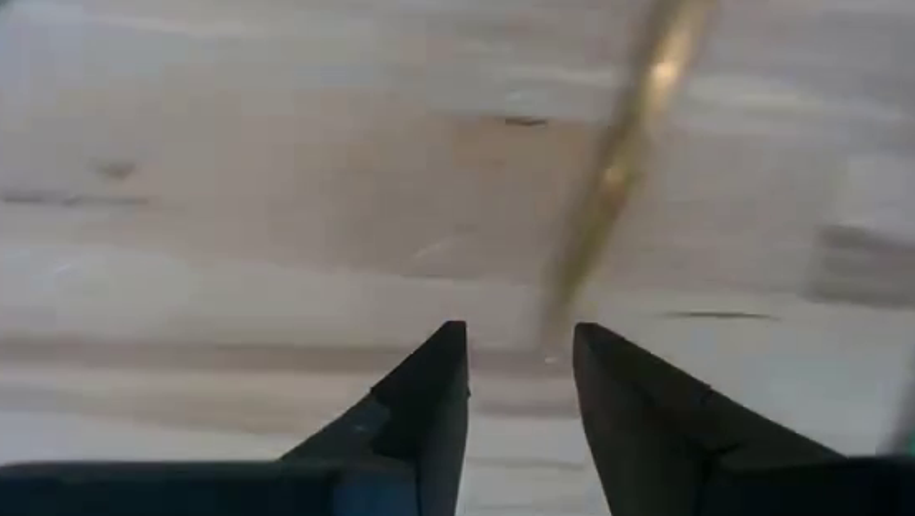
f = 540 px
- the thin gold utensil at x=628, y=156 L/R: right
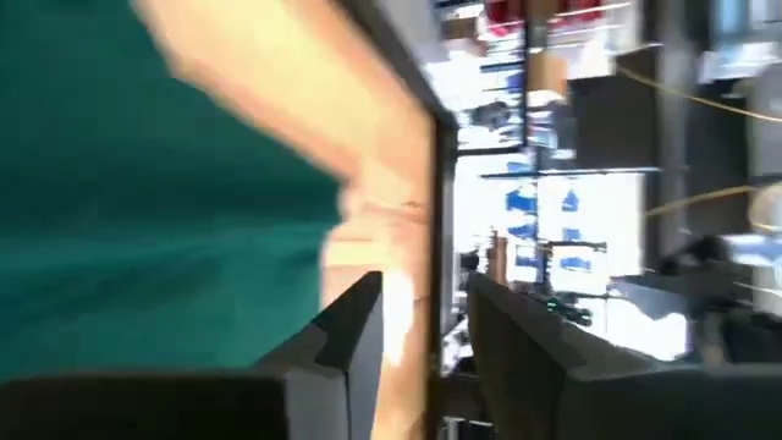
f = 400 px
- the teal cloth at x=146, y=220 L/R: left
